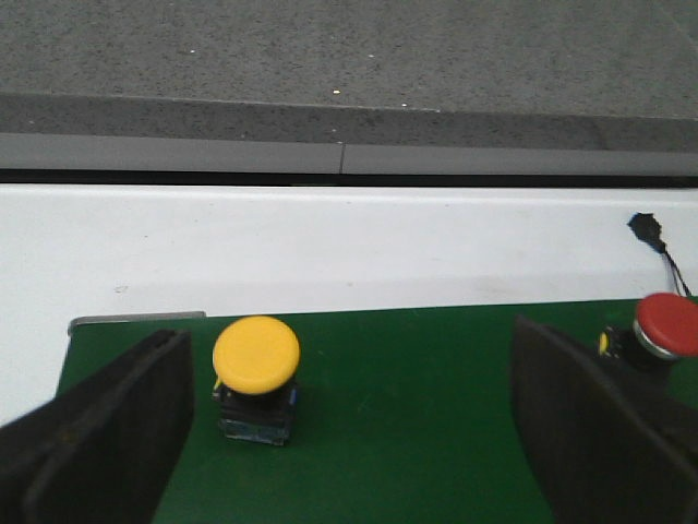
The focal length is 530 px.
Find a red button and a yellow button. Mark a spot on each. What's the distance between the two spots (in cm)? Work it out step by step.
Red button: at (668, 317), depth: about 27.5 cm
Yellow button: at (257, 348), depth: about 23.7 cm
Offset in the image plane: about 20.3 cm
Depth offset = 27.5 - 23.7 = 3.8 cm
Straight-line distance = sqrt(offset in the image plane^2 + depth offset^2) = sqrt(20.3^2 + 3.8^2) = 20.7 cm
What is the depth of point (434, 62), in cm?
50.3
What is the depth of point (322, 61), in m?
0.488
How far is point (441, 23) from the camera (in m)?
0.555
